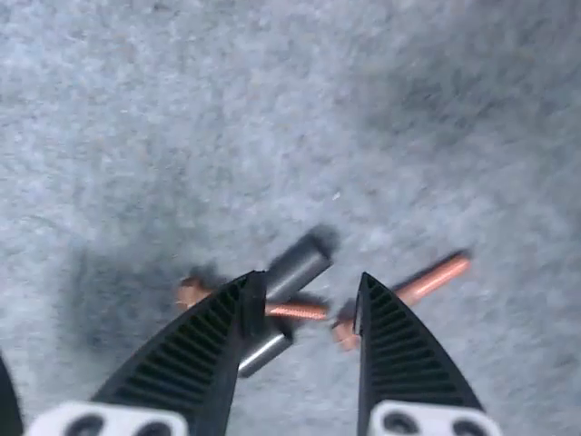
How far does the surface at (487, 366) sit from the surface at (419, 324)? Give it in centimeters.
Around 14.1 cm, point to point.

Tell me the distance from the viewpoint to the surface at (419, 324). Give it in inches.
Somewhere near 4.1 in.

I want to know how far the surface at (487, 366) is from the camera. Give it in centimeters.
It's roughly 21.6 cm from the lens.

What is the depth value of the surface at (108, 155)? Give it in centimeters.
19.8 cm, roughly.

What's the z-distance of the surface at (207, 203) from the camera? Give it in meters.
Approximately 0.201 m.

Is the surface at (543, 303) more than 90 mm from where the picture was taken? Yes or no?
Yes

